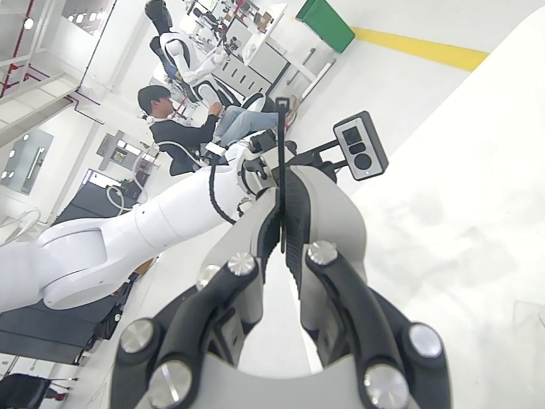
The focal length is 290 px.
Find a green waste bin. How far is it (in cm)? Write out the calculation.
Pixel: (317, 14)
Endpoints: (305, 3), (351, 41)
Size in pixels = sqrt((351 - 305)**2 + (41 - 3)**2) = 60 px
Physical size ~ 48.7 cm
Distance = focal length * physical size / size in pixels = 290 * 48.7 / 60 = 235.4 cm
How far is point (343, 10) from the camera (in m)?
2.879
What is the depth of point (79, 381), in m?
4.257
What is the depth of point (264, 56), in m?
3.257
